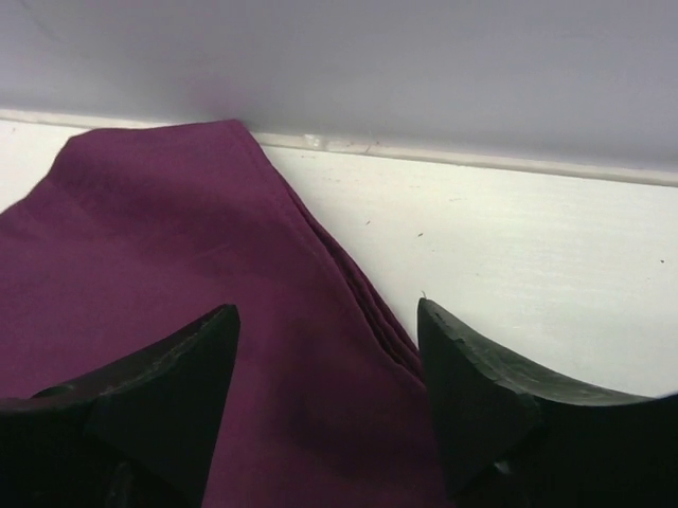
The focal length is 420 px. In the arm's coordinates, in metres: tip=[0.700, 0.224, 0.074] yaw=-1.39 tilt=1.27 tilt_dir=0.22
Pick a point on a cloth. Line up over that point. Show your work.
Cloth: pixel (149, 228)
Going straight down, the gripper lands at: (333, 323)
Gap right in the picture ≈ -0.084 m
Gap up in the picture ≈ 0.046 m
Picture right, in the arm's axes = (cos(yaw), sin(yaw)) = (cos(-1.39), sin(-1.39)) = (0.180, -0.984)
Picture up, in the arm's axes = (-sin(yaw), cos(yaw)) = (0.984, 0.180)
Move = gap right × picture right + gap up × picture up = -0.084 × (0.180, -0.984) + 0.046 × (0.984, 0.180) = (0.030, 0.091) m
Goal = tip + move = (0.700, 0.224) + (0.030, 0.091) = (0.730, 0.315) m
Distance to move = √(0.030² + 0.091²) = 0.096 m
Lined up to begin with (within 0.02 m)? 0.096 ≥ 0.02, so no
